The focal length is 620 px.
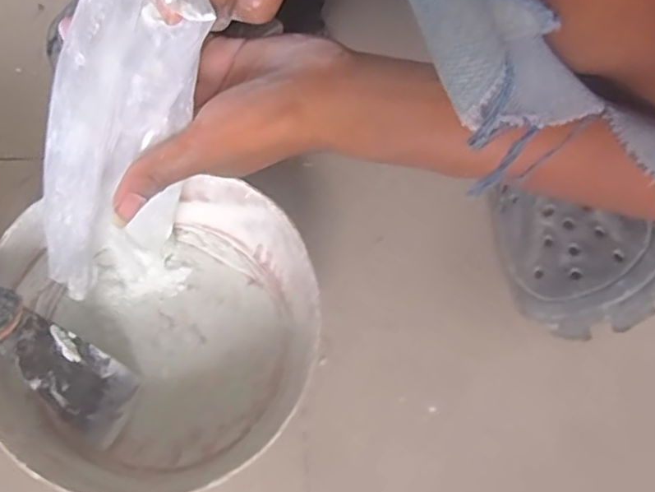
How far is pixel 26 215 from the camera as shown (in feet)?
1.145

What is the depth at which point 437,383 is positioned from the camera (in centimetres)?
42.3

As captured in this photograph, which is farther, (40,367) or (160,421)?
(160,421)

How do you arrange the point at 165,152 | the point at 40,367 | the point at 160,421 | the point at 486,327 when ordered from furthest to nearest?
the point at 486,327 > the point at 160,421 > the point at 40,367 > the point at 165,152

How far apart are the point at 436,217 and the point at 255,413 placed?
186 mm

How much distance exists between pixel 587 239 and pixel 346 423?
19.4cm

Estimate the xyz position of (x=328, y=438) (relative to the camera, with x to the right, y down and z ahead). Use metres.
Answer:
(0.000, 0.122, 0.405)

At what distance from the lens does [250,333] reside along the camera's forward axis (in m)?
0.413

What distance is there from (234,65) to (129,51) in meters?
0.069

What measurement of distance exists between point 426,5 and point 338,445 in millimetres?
318

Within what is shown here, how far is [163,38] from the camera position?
0.907 feet

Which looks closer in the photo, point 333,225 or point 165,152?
point 165,152

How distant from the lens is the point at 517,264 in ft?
1.399

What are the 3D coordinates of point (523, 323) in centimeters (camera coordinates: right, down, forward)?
(13.1, 5.2, 43.5)

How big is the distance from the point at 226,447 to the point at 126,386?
0.073 meters

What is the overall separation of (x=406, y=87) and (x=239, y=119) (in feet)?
0.271

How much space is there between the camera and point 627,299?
395 mm

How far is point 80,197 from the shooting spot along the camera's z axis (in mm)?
322

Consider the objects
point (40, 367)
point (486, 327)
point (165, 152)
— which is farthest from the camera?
point (486, 327)

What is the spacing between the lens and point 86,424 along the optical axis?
1.188 ft

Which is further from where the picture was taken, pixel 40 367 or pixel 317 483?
pixel 317 483

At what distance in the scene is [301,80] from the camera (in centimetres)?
29.6

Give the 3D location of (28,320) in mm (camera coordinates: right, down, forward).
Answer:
(-171, 42, 343)
